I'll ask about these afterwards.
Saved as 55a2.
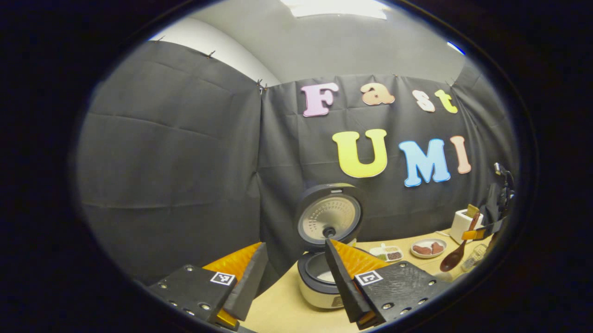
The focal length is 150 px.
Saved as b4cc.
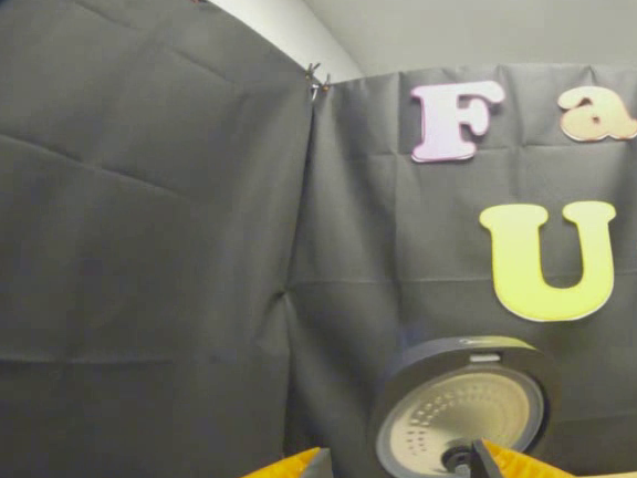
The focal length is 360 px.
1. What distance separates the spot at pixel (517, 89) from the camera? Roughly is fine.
0.96 m.
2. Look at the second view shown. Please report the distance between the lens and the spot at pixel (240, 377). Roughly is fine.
0.80 m.
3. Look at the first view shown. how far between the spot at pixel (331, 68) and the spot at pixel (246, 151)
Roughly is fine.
2.50 m.
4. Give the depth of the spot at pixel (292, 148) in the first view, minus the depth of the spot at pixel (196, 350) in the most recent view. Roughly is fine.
0.29 m.
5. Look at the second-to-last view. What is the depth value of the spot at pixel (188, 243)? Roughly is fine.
0.48 m.
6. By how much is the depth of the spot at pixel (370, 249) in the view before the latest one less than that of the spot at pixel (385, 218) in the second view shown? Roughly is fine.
0.37 m.
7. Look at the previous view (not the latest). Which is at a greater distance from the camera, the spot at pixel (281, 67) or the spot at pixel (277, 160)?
The spot at pixel (281, 67).
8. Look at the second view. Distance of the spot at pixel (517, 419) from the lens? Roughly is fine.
0.32 m.
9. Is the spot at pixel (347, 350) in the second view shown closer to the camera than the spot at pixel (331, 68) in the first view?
Yes.
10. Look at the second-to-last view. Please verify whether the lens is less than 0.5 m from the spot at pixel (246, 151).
No.
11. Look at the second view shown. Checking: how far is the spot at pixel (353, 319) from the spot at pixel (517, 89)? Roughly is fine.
1.00 m.
